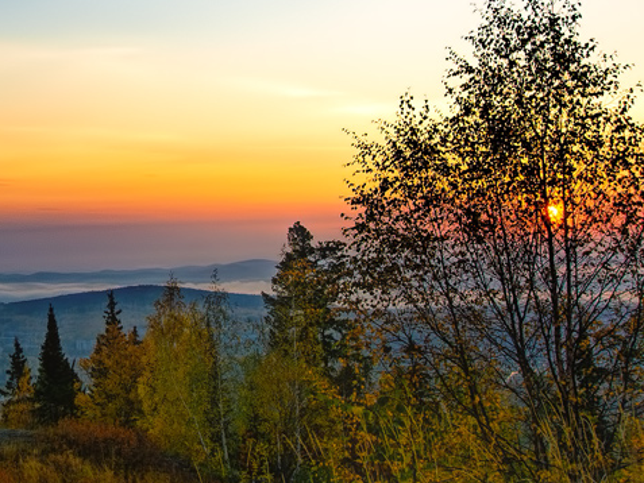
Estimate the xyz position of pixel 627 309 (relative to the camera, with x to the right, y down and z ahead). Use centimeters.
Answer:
(308, 80, 1123)

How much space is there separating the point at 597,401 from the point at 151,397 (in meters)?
28.0

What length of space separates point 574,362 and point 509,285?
1058mm

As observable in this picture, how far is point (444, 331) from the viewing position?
10.7m

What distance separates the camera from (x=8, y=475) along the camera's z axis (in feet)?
47.4

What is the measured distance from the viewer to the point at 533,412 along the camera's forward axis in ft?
29.7

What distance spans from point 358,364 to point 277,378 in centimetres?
2332

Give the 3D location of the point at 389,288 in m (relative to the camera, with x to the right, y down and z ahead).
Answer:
(0.65, 0.55, 10.84)

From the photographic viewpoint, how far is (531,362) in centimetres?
1117

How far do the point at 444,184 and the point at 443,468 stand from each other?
398cm

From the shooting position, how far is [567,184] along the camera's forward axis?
11493mm

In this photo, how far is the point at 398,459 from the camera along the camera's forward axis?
7950 mm

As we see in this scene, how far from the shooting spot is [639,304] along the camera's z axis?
11127mm

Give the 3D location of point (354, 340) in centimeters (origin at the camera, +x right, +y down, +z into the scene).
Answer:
(27, 104, 984)

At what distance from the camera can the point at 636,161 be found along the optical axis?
11427mm

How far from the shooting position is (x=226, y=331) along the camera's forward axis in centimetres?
3895

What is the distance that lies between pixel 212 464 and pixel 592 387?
535cm

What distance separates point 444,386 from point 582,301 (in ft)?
7.19
